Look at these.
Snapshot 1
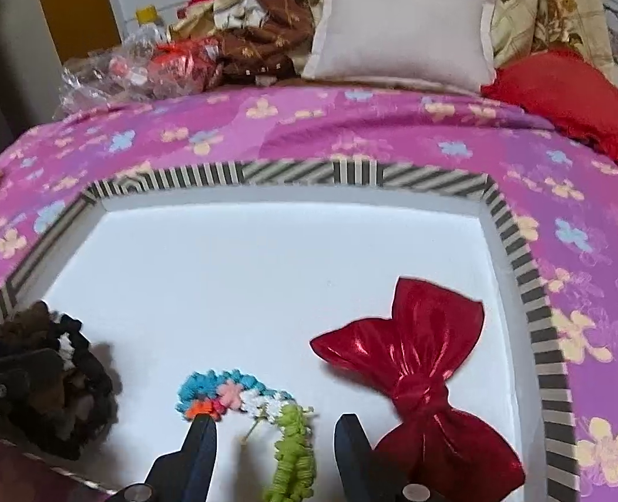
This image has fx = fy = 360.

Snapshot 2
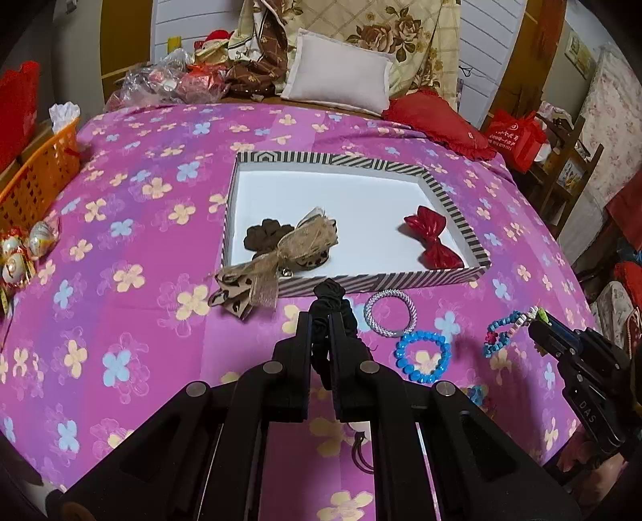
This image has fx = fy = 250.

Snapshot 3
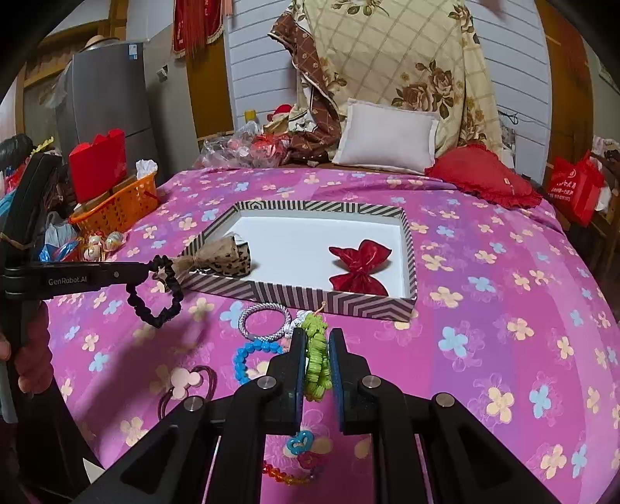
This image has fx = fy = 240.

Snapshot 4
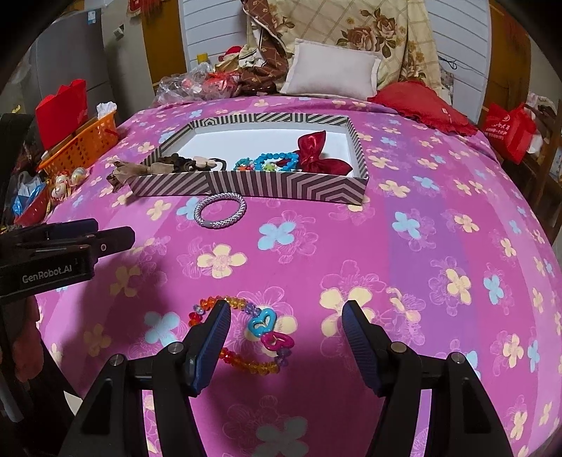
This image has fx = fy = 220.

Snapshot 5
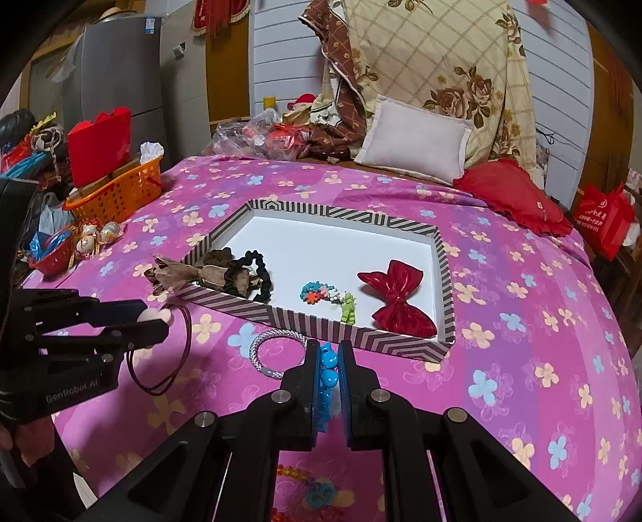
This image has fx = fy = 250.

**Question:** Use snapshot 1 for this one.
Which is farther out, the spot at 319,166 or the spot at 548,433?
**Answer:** Of the spot at 319,166 and the spot at 548,433, the more remote from the camera is the spot at 319,166.

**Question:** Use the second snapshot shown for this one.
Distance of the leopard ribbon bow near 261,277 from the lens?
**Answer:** In camera coordinates, the leopard ribbon bow near 261,277 has a depth of 19.0cm.

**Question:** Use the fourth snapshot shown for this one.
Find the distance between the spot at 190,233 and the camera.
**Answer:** Seen from the camera, the spot at 190,233 lies at a depth of 22.0cm.

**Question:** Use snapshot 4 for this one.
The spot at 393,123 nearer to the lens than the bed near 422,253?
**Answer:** no

